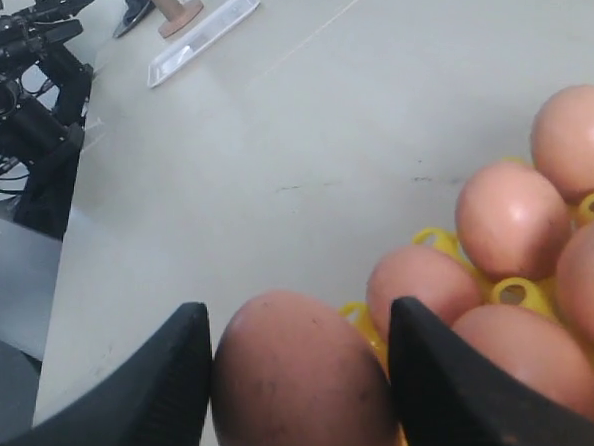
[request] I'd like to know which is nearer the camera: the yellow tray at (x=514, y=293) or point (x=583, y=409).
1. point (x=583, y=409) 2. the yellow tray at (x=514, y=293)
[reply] 1.
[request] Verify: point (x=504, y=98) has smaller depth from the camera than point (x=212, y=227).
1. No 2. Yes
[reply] 2.
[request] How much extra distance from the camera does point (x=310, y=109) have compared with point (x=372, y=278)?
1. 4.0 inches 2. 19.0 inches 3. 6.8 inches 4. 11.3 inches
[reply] 4.
